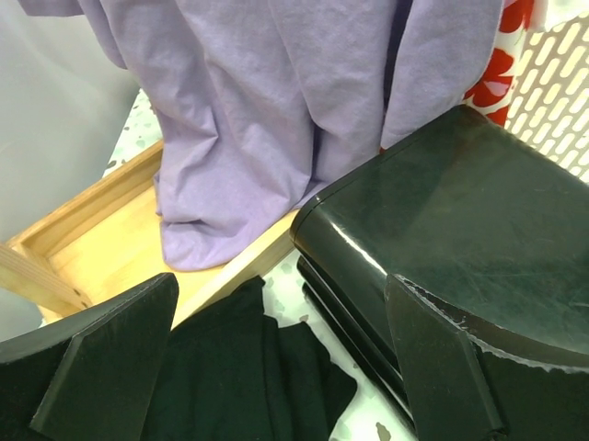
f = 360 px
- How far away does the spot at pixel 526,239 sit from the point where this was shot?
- Its depth is about 22.5 centimetres.
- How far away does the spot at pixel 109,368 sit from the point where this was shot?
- Its depth is about 9.4 centimetres.
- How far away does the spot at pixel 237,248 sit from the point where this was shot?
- Its depth is about 43.1 centimetres.
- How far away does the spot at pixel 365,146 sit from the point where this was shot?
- Its depth is about 31.8 centimetres.
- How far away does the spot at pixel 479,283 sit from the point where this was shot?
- Its depth is about 21.4 centimetres.
